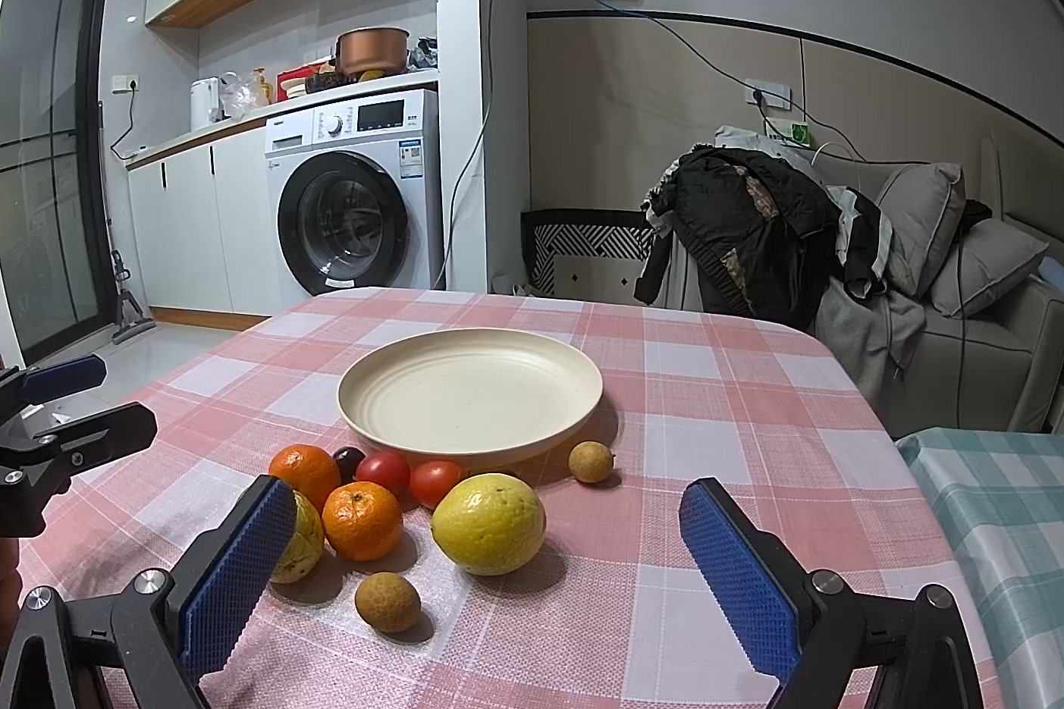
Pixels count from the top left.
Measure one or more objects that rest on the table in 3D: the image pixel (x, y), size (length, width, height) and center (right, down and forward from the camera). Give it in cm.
1. yellow lemon: [494, 524], [4.8, 2.9, 4.8], [-1.7, 8.5, 19.7] cm

